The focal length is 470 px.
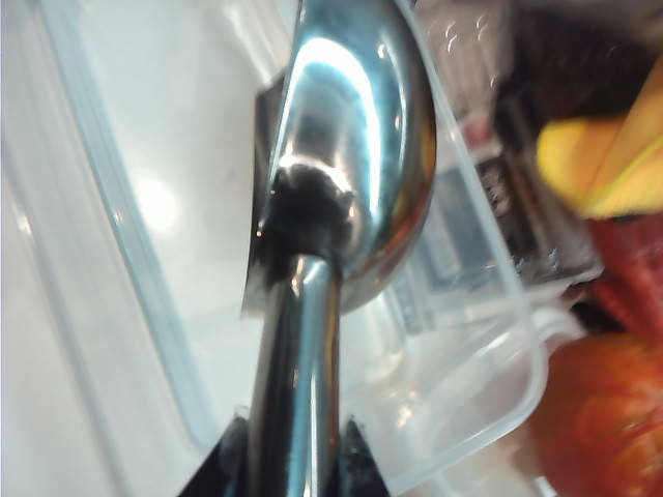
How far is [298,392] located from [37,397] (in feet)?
0.600

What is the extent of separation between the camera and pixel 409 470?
0.808ft

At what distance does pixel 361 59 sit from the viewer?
112 mm

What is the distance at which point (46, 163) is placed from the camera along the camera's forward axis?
23.1 cm

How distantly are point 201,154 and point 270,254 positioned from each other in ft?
0.505

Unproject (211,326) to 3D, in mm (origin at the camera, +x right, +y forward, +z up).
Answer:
(-63, 236, -40)

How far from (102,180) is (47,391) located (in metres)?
0.102

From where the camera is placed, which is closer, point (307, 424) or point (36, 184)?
point (307, 424)

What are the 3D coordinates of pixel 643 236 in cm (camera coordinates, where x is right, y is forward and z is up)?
(15.3, 23.6, 0.5)

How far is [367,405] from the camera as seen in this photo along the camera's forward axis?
0.246 meters

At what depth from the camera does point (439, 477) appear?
21.6 centimetres

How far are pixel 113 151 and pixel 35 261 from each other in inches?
2.53

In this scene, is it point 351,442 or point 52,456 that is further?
point 52,456

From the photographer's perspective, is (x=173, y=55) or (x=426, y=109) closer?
(x=426, y=109)

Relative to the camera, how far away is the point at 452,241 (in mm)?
254

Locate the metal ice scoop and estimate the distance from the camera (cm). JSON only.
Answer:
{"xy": [352, 155], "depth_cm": 11.2}

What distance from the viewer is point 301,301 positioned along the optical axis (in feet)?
0.341

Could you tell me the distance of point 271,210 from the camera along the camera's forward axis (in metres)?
0.111
